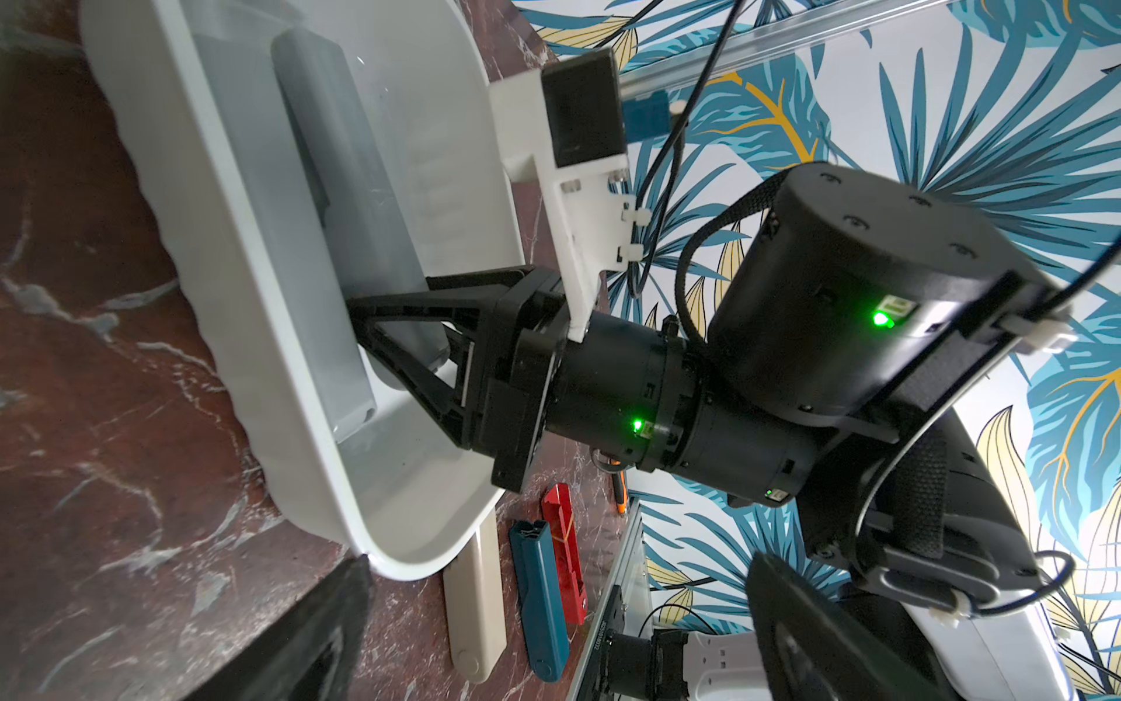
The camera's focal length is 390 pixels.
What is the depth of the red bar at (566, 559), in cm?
39.8
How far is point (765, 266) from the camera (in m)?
0.12
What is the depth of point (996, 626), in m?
0.21
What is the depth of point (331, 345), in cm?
16.2
